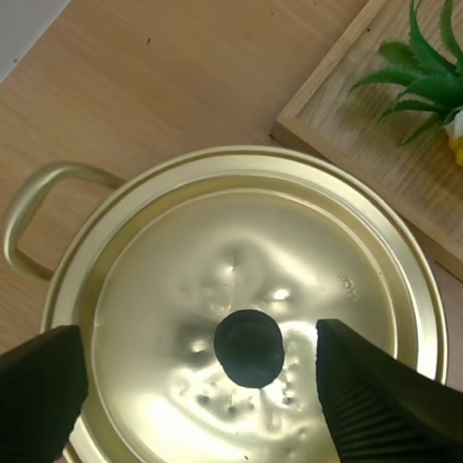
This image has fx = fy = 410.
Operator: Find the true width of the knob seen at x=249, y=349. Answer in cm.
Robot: It measures about 2.4 centimetres.
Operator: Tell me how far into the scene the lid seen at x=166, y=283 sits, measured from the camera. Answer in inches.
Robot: I'd say 6.8 inches.
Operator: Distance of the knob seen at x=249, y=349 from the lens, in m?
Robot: That's 0.143 metres.
